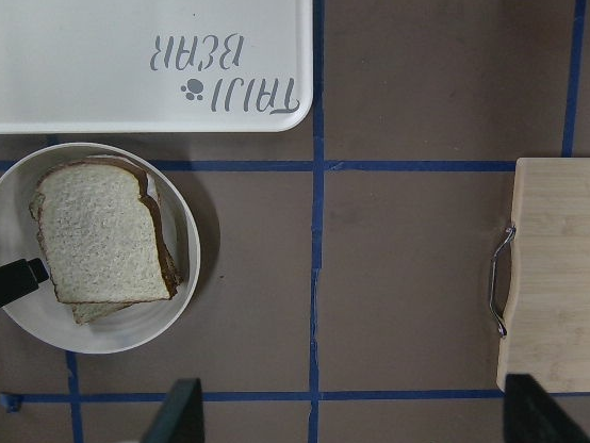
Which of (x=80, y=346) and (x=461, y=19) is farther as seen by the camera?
(x=80, y=346)

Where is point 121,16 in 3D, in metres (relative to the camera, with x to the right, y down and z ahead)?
(-0.152, -0.181, 0.438)

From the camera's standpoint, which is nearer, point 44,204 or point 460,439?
point 44,204

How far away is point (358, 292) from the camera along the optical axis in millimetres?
494

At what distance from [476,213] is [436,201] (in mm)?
42

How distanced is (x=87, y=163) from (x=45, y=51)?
0.114 metres

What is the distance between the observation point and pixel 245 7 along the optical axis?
1.428ft

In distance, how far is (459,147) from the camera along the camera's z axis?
0.462 metres

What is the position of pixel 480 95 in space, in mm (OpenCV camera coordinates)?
(173, -117, 452)

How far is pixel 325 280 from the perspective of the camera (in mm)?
492

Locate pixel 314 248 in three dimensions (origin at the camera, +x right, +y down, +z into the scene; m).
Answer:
(0.019, 0.027, 0.485)

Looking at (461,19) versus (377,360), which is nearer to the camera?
(461,19)

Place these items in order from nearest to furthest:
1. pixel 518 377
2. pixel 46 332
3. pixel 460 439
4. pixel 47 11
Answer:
pixel 518 377 → pixel 47 11 → pixel 46 332 → pixel 460 439

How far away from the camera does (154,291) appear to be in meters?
0.469

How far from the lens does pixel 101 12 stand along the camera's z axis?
1.433 ft

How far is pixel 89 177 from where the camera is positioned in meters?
0.432

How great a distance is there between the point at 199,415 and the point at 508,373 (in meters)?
0.437

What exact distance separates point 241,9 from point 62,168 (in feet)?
0.684

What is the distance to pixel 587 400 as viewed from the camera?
0.517 meters

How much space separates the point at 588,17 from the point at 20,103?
1.714ft

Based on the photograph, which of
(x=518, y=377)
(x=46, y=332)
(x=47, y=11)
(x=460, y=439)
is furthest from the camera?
(x=460, y=439)

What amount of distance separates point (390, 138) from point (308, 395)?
0.275 meters

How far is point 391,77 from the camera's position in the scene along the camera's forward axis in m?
0.449
